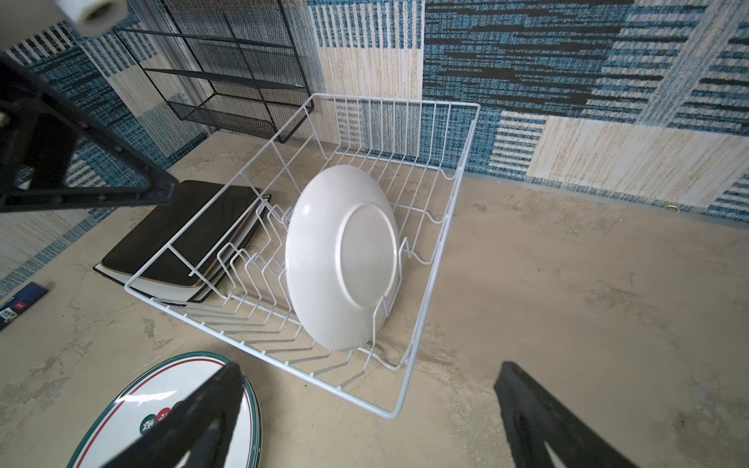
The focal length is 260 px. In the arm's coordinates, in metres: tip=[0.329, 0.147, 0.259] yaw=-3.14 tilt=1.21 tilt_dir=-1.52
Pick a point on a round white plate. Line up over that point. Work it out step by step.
Round white plate: at (341, 238)
Where the gripper would land: (396, 451)
Gap right in the image ~ -0.037 m
Gap up in the image ~ 0.144 m
Image right, in the arm's axes = (cos(yaw), sin(yaw)) = (cos(-3.14), sin(-3.14)) = (-1.000, -0.002)
Image up, in the arm's axes = (-sin(yaw), cos(yaw)) = (0.002, -1.000)
Move = gap right * image right + gap up * image up = -0.037 * (-1.000, -0.002) + 0.144 * (0.002, -1.000) = (0.037, -0.144) m
Goal = tip + move = (0.329, 0.147) + (0.037, -0.144) = (0.366, 0.003) m
Length of the move = sqrt(0.037**2 + (-0.144)**2) = 0.149 m
Lined up to begin with (within 0.02 m)? 0.149 >= 0.02, so no
